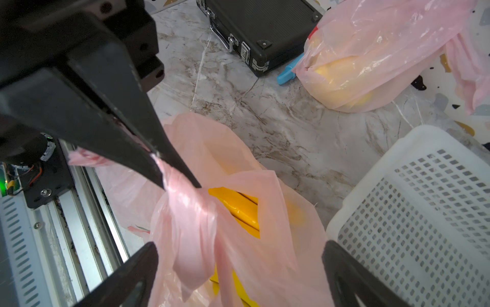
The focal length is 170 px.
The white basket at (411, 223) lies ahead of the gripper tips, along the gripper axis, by 16.4 centimeters.
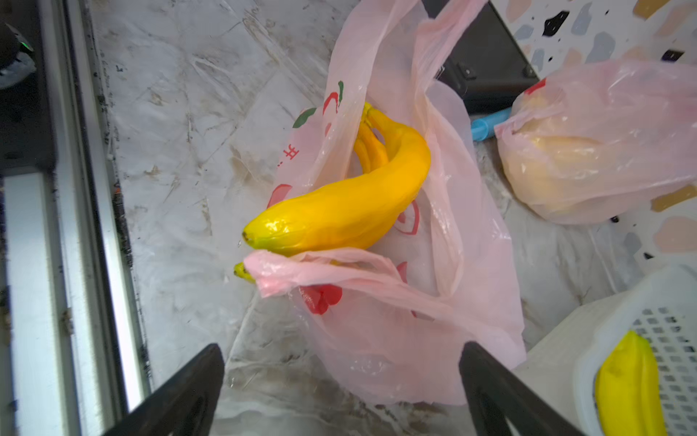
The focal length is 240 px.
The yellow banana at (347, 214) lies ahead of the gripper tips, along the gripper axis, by 6.0 centimeters.
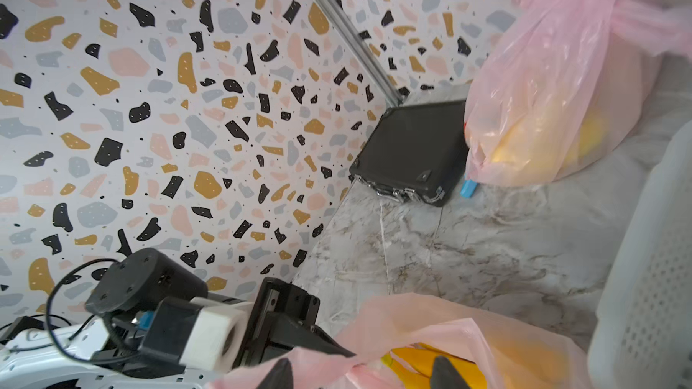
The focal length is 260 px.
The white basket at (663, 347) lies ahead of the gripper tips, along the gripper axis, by 10.8 centimeters.
